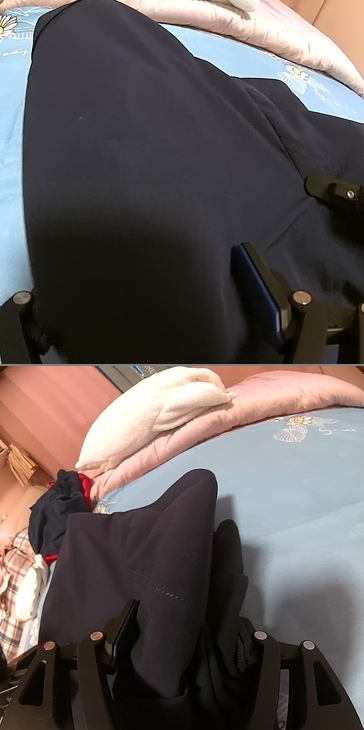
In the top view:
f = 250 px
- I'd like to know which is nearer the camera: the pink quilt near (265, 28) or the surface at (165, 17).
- The surface at (165, 17) is nearer.
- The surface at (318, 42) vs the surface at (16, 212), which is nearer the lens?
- I'd say the surface at (16, 212).
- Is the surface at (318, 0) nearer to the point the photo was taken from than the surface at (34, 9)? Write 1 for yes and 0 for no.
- 0
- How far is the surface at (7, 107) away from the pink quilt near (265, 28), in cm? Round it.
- The distance is about 50 centimeters.
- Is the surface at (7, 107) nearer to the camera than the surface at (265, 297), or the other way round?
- The surface at (265, 297) is closer.
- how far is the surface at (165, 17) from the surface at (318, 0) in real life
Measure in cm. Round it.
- They're about 114 centimeters apart.
